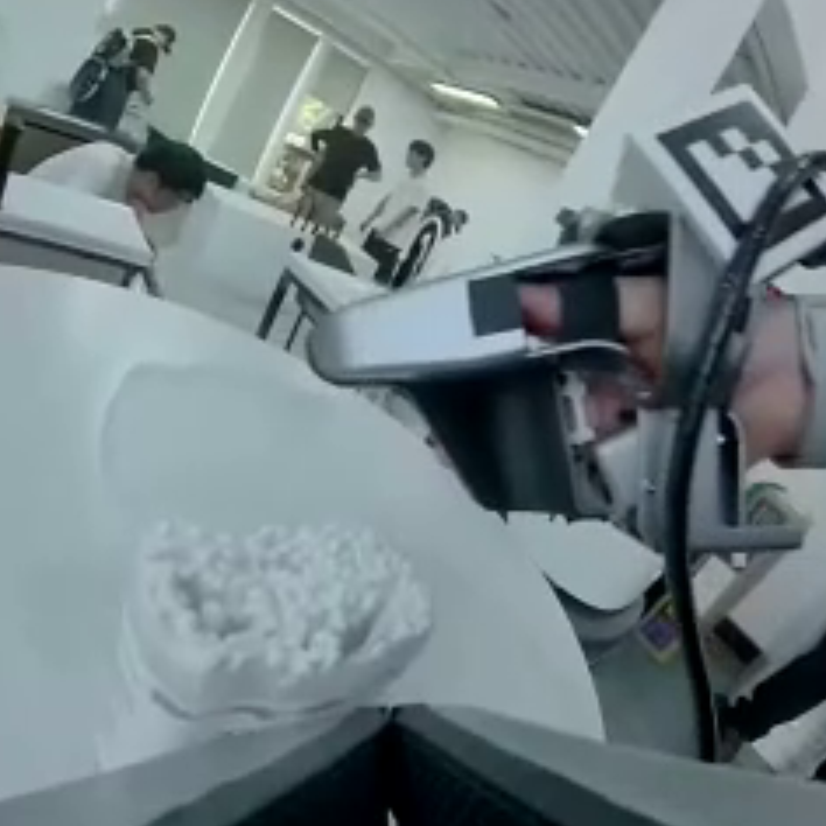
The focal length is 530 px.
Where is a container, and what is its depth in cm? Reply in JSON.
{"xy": [274, 600], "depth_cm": 11.1}
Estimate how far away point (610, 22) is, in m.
2.767
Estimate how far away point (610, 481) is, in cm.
17.2
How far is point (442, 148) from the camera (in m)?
4.925
